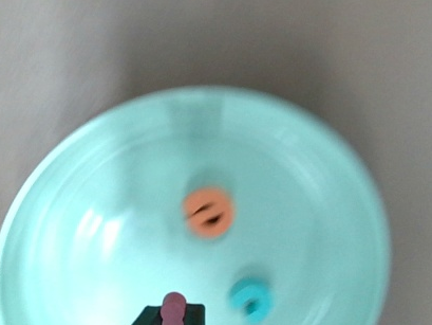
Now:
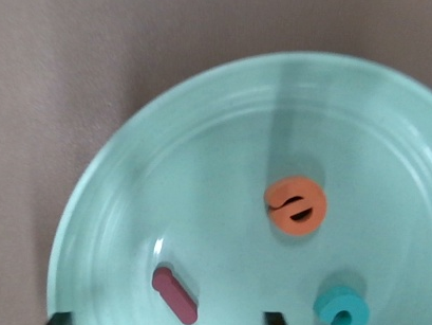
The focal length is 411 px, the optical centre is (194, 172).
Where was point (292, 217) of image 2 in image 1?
[204, 222]
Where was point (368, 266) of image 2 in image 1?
[272, 262]
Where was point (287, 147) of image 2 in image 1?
[201, 164]
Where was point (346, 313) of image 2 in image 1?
[254, 301]
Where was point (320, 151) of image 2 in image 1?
[229, 167]
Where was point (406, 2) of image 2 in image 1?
[305, 41]
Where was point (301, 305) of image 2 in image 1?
[216, 294]
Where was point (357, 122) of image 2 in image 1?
[259, 144]
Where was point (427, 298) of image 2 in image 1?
[321, 288]
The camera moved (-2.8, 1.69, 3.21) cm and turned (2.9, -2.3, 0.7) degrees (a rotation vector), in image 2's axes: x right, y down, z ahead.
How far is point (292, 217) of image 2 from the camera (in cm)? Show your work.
Match in image 1: (204, 222)
Lens distortion: small
With the camera's turn undone = (204, 222) rotated by (-2.9, 2.3, -0.7) degrees = (221, 243)
Shift in x = 221 − 292 = -71 px
Pixels from centre = 221 − 194 = 27 px
Depth = (focal length × move right − pixels from centre × move ahead) / shift = (411 × (-2.8) − 27 × 3.21) / (-71) = (-1150.8 − 86.67) / (-71) = -1237.47 / (-71) = 17.4 cm
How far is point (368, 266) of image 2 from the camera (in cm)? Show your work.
Match in image 1: (272, 262)
Lens distortion: small
With the camera's turn undone = (272, 262) rotated by (-2.9, 2.3, -0.7) degrees = (292, 284)
Shift in x = 292 − 368 = -76 px
Pixels from centre = 292 − 194 = 98 px
Depth = (focal length × move right − pixels from centre × move ahead) / shift = (411 × (-2.8) − 98 × 3.21) / (-76) = (-1150.8 − 314.58) / (-76) = -1465.38 / (-76) = 19.3 cm
